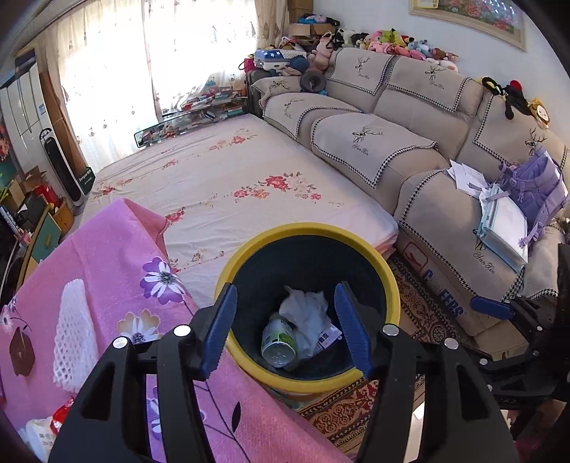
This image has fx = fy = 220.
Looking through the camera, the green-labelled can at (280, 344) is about 31.8 cm away.
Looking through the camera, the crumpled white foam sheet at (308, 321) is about 39.7 cm away.
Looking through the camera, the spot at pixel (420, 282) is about 95.6 cm away.
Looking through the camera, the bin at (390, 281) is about 25.8 cm away.
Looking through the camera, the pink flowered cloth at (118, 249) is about 24.1 cm away.
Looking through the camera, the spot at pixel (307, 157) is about 139.0 cm away.
